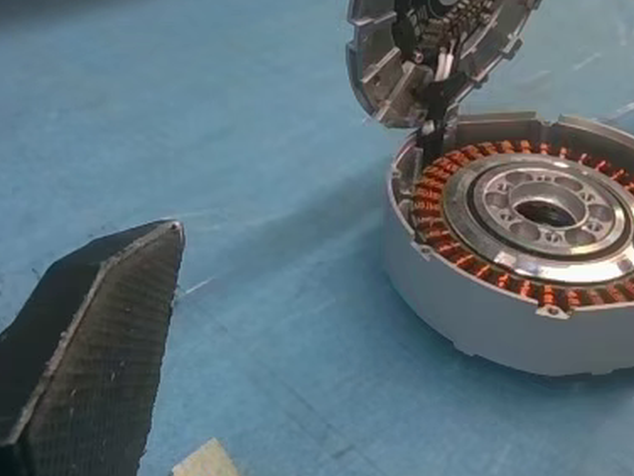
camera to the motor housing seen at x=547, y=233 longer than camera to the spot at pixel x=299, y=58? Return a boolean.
False

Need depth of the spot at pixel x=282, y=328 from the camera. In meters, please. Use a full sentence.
The spot at pixel x=282, y=328 has a depth from the camera of 0.187 m.

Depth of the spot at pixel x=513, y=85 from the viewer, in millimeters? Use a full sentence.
The estimated depth of the spot at pixel x=513, y=85 from the camera is 302 mm.

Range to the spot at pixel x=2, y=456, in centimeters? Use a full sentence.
The distance between the lens and the spot at pixel x=2, y=456 is 6.0 cm.

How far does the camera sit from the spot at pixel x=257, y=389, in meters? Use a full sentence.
Measured from the camera, the spot at pixel x=257, y=389 is 0.172 m away.

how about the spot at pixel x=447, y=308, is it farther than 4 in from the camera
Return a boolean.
True

